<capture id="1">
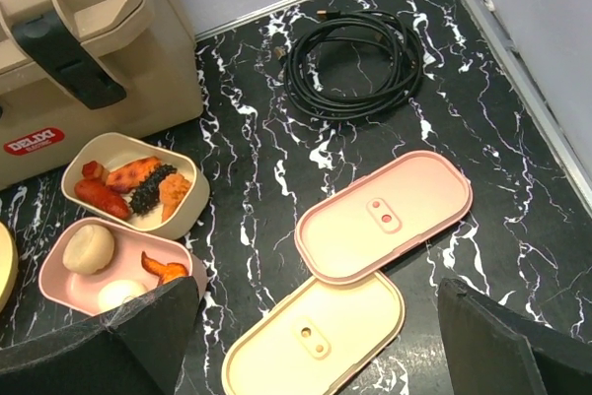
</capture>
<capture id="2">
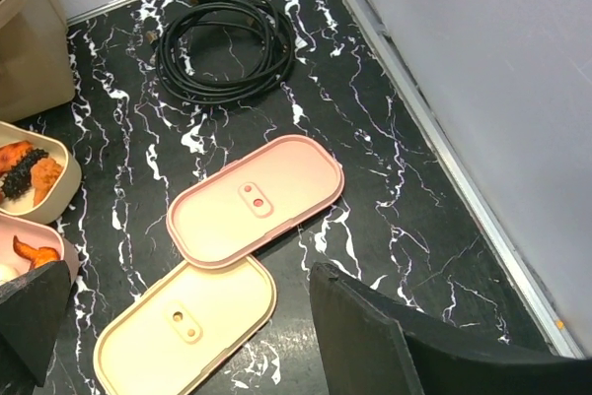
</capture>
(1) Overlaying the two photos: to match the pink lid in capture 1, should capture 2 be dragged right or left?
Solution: Right.
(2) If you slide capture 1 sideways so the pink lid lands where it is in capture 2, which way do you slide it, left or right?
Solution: Left.
